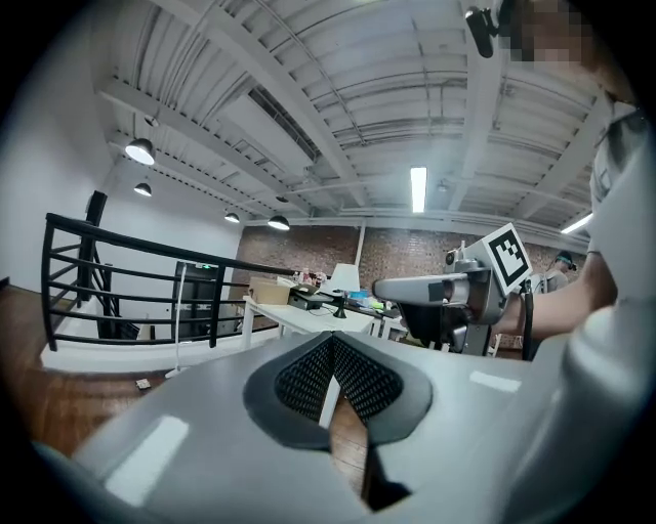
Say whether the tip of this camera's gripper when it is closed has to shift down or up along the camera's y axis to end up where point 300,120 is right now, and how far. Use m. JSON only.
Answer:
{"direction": "up", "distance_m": 1.714}

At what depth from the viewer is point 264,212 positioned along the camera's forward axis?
5679 millimetres

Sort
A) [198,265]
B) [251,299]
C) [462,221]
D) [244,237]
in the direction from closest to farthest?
[251,299]
[462,221]
[198,265]
[244,237]

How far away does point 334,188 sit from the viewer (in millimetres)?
3508

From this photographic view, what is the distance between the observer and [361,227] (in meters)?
3.955

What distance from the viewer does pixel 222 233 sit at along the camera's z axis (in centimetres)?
598.2

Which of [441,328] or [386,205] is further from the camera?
[386,205]

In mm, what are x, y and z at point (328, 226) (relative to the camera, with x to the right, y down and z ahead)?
(-9, -952, 4590)

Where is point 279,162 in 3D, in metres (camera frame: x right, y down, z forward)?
(-0.860, -1.675, 2.368)

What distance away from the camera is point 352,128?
70.91 inches

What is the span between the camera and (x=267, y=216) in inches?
228.16

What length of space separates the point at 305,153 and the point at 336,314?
2332mm

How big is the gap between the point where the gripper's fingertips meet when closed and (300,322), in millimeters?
767

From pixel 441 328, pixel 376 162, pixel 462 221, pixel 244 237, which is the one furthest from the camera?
pixel 244 237

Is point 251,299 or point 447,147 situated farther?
point 447,147

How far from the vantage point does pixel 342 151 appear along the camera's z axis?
228.4 centimetres

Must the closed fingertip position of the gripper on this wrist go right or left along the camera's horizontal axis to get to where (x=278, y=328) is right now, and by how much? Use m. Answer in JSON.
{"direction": "left", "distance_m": 0.705}

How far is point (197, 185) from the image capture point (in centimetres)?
432.6

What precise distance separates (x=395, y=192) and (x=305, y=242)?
9.743 ft

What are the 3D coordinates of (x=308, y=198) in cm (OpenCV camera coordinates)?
(-62.0, -180.0, 440.9)

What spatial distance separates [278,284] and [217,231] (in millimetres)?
6391

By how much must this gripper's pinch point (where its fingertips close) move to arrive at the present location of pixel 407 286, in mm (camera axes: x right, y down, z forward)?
(74, -24, 40)

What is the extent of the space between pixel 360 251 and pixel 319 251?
131.1cm

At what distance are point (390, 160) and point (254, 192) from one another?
164.87 inches

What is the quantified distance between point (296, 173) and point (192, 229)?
5.194 m

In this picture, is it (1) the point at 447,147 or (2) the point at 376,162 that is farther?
(2) the point at 376,162

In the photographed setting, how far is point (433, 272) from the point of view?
3.066 m
